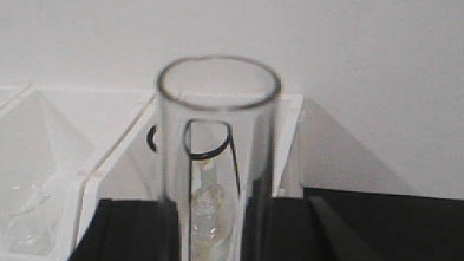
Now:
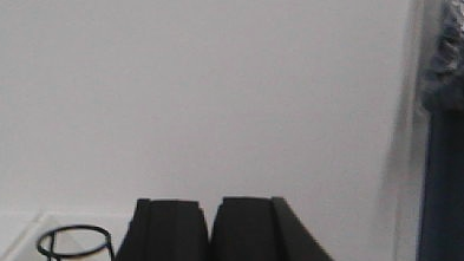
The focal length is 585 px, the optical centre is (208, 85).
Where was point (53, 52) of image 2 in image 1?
out of view
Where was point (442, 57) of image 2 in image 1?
out of view
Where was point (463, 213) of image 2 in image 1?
out of view
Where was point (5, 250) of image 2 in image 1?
[114, 140]
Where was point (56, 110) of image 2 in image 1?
out of view
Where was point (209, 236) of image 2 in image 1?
on the gripper
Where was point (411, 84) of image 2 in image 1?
out of view
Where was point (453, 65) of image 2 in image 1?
out of view
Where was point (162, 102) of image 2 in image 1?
out of view
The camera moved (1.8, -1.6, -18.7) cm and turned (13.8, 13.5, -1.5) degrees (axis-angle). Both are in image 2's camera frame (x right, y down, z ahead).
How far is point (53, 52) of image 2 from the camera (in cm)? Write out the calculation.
In image 1: out of view, so can't triangulate
Depth ≈ 74.5 cm
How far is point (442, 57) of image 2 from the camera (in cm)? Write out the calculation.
In image 1: out of view, so can't triangulate
Depth ≈ 65.0 cm
